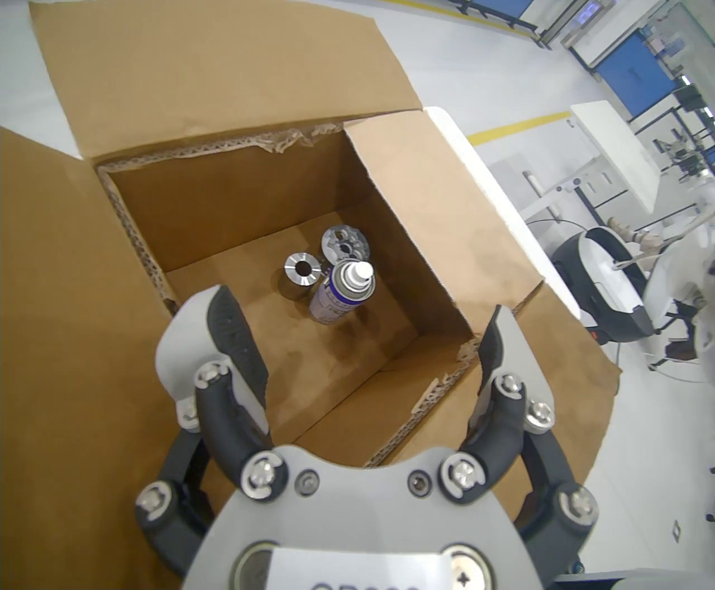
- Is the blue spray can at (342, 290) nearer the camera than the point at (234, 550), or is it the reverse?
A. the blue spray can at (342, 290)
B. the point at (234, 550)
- B
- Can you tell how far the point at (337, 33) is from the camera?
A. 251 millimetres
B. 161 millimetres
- A
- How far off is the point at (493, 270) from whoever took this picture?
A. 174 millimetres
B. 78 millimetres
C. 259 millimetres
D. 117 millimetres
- C
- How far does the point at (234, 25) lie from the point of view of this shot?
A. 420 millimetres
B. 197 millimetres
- B
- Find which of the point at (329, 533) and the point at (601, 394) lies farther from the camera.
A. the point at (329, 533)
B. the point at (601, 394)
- B
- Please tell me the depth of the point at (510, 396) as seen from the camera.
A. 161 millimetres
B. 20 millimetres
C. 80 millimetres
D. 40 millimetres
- C
